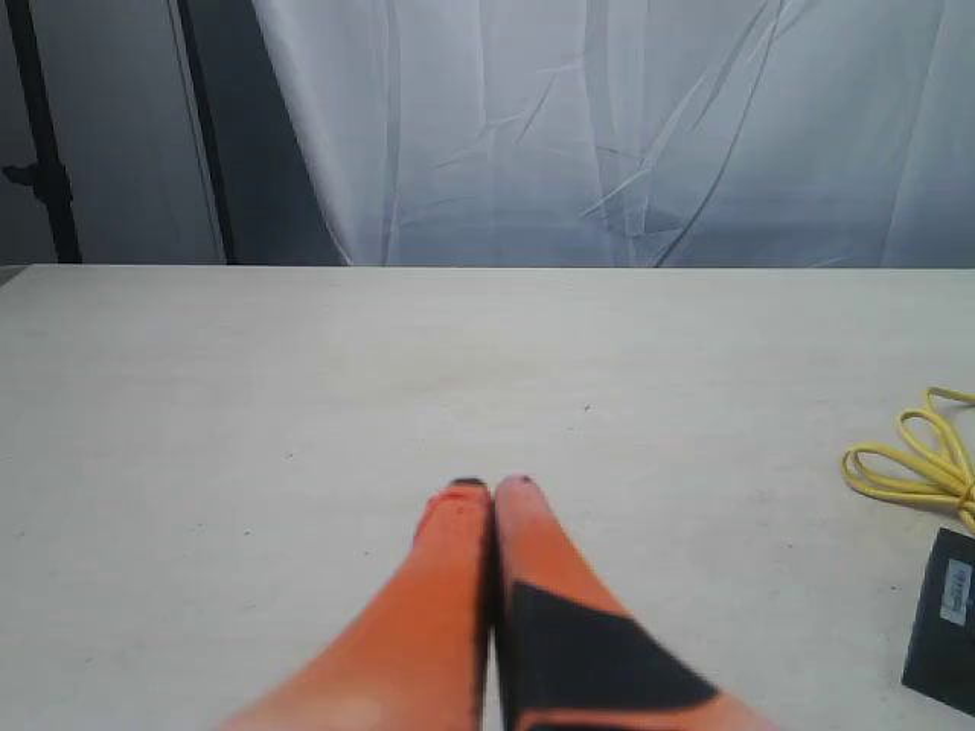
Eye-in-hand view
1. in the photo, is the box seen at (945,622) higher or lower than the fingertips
Lower.
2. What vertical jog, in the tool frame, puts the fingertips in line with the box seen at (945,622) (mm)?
Down: 139 mm.
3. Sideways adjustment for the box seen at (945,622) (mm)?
Right: 179 mm.
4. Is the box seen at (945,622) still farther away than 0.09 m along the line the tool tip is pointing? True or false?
True.
